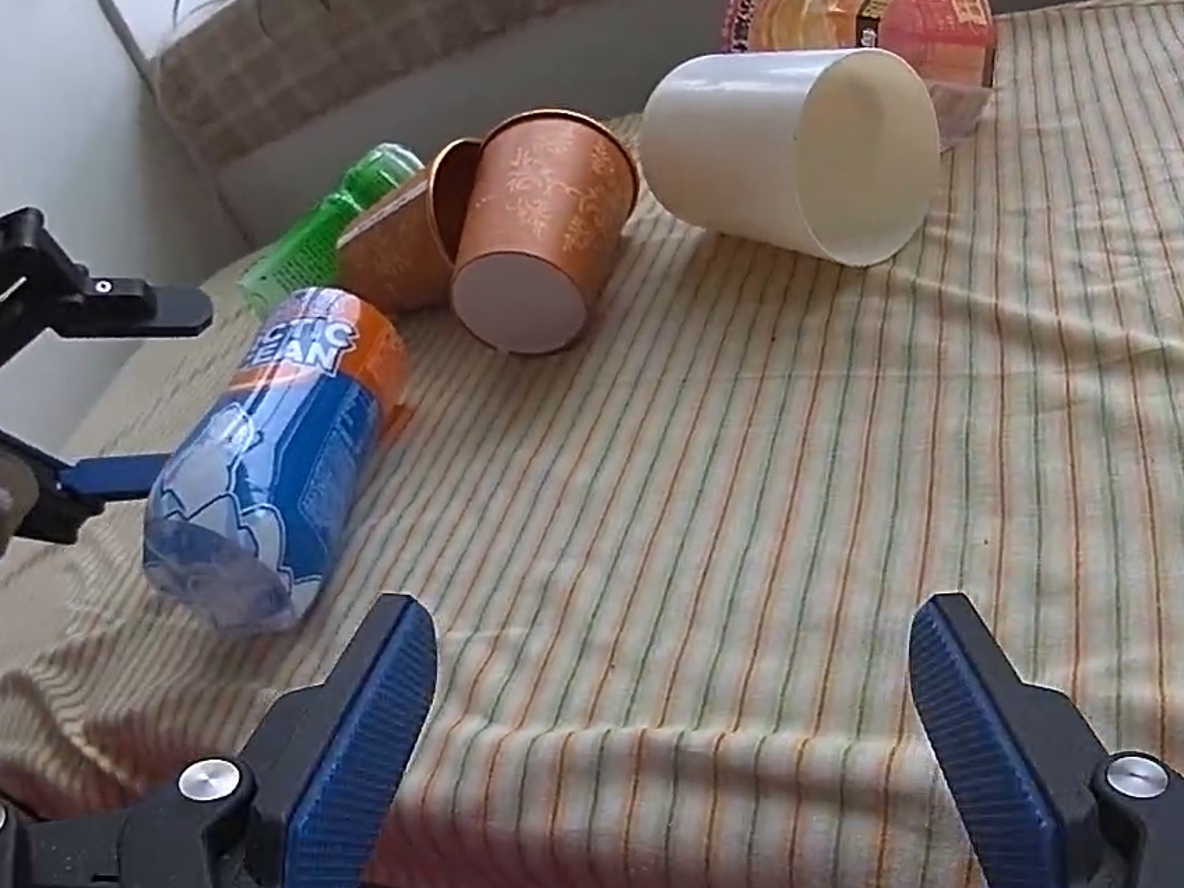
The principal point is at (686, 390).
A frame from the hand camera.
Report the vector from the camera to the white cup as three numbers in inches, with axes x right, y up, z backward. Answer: (1.4, 2.8, -9.9)
